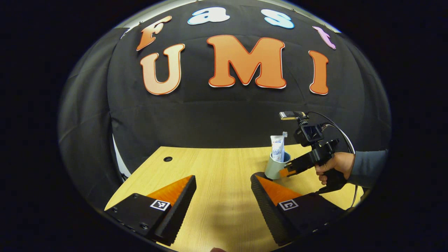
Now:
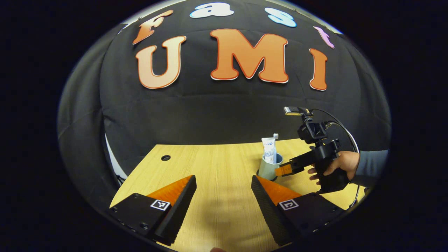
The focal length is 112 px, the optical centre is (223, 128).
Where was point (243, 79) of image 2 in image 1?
[240, 86]
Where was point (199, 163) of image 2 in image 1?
[199, 164]
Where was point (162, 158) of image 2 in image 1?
[164, 159]
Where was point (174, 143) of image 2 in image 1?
[178, 145]
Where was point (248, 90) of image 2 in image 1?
[246, 96]
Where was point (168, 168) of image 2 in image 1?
[169, 169]
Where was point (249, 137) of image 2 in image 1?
[248, 141]
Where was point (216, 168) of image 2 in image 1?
[213, 171]
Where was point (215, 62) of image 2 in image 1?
[212, 69]
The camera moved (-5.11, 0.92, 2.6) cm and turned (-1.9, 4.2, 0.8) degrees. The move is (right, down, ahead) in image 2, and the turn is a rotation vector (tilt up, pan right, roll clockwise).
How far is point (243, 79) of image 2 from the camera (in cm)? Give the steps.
In image 1: (240, 86)
Lens distortion: too large to triangulate
Estimated depth ~ 48.2 cm
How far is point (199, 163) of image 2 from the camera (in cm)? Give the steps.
In image 1: (199, 164)
Lens distortion: too large to triangulate
Estimated depth ~ 52.3 cm
